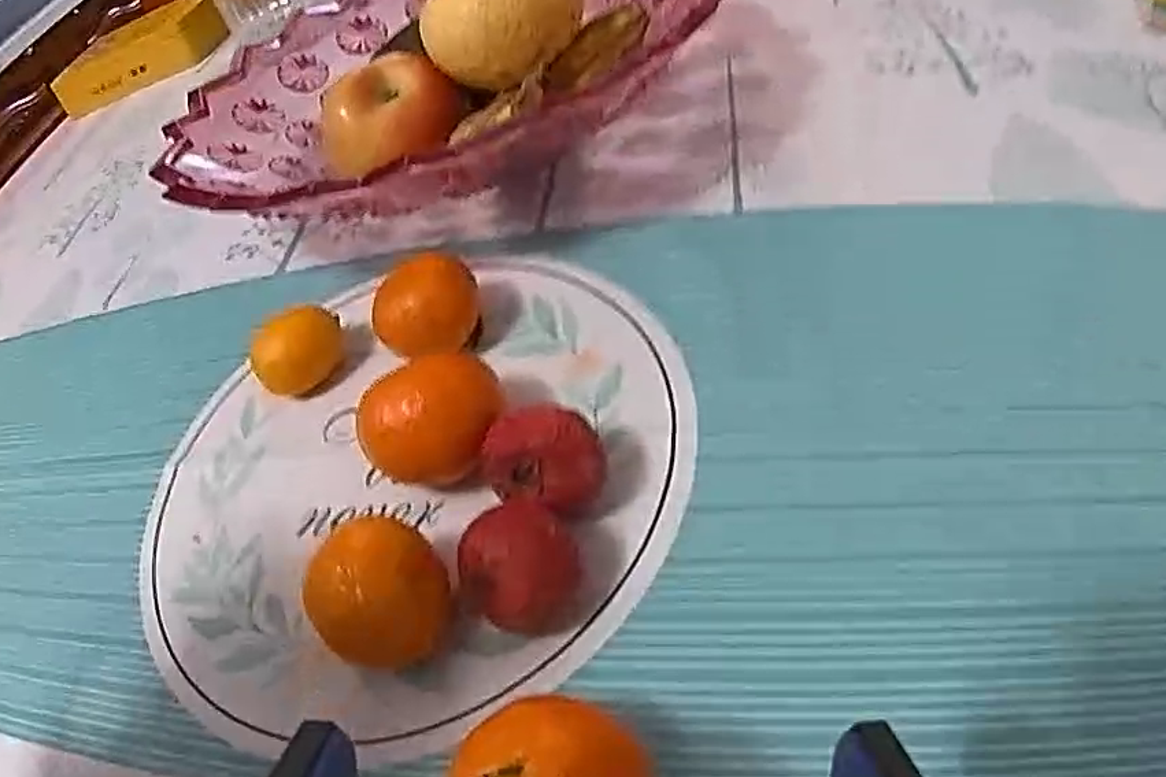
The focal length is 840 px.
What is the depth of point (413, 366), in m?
0.24
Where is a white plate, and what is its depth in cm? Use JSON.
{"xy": [266, 474], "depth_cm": 28.5}
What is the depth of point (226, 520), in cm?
27.9
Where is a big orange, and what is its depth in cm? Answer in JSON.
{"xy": [419, 425], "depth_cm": 23.5}
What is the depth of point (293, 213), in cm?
28.4
